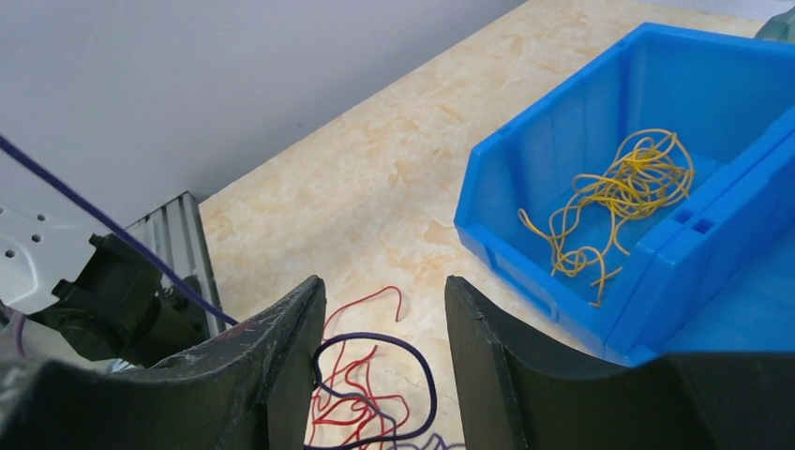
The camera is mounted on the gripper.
**Question:** How far away from the viewer does the blue bin seen at x=699, y=83 sit? Roughly is fine.
**Answer:** 33 cm.

**Question:** Am I, at my fingertips, closer than 13 cm to the yellow coil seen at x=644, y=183?
**Answer:** No.

**Question:** Horizontal alignment with the blue bin seen at x=699, y=83 requires moving which way, left or right?
**Answer:** Right.

